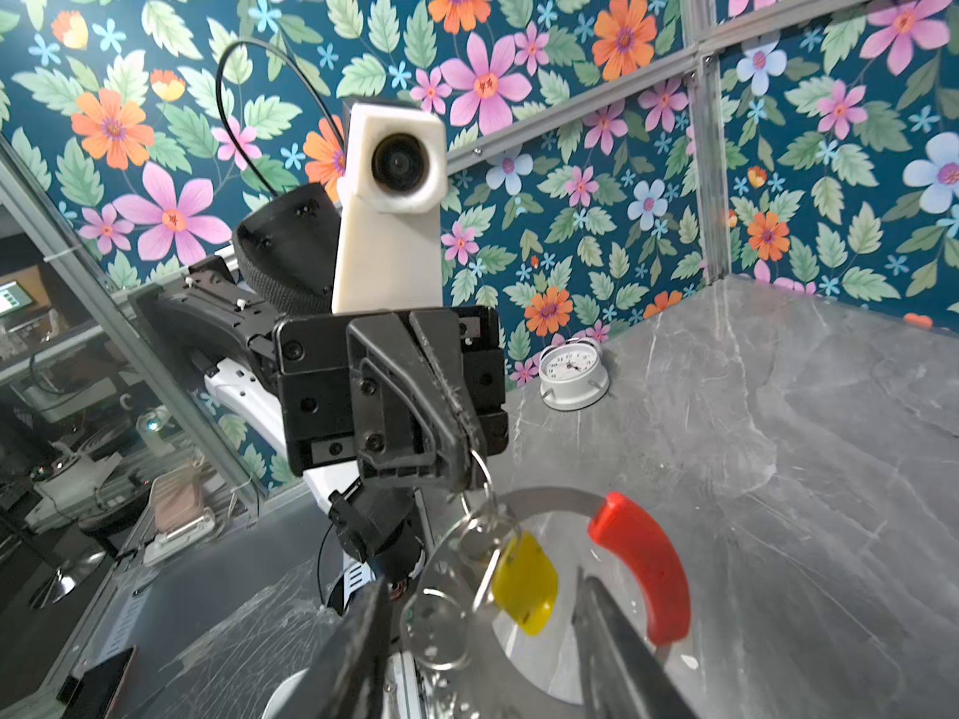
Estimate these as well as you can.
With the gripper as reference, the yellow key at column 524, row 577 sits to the right.
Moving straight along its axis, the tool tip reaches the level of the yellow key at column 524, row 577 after 1.6 cm.
